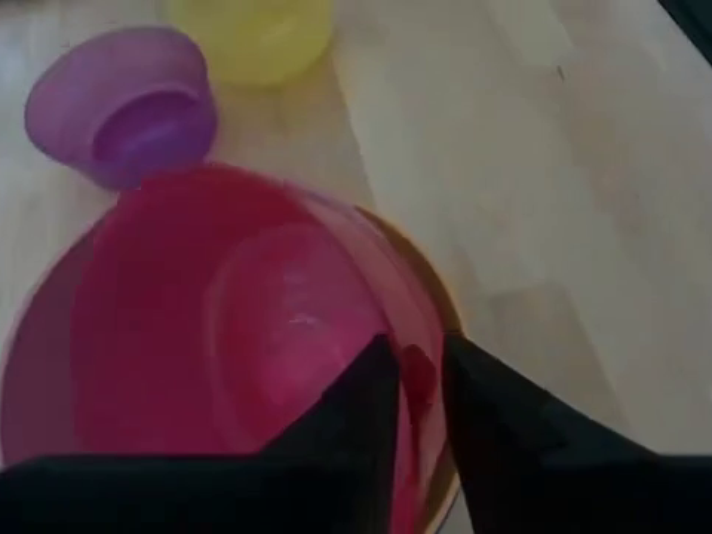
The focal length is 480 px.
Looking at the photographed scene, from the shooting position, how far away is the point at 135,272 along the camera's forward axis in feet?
0.608

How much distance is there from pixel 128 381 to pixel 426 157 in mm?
215

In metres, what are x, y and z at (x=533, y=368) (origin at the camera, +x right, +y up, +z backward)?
(0.092, -0.052, -0.242)

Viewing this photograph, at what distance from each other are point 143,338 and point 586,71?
0.323m

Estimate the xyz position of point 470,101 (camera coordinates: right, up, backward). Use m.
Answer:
(0.079, 0.113, -0.326)

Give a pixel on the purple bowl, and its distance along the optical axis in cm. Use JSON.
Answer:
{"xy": [128, 104], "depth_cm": 36.6}

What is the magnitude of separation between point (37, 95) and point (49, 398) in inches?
9.28

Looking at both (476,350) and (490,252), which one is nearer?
(476,350)

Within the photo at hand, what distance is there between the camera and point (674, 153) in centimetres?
28.7

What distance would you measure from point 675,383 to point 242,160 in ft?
0.943

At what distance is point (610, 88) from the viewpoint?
31.6cm

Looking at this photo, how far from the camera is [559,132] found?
305 millimetres

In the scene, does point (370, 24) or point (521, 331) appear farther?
point (370, 24)

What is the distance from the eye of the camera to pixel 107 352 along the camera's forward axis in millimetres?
182

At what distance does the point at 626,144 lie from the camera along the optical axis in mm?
295

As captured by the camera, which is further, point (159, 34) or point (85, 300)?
point (159, 34)

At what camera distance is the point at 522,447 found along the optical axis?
60 mm

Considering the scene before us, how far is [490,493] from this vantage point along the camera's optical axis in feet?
0.241
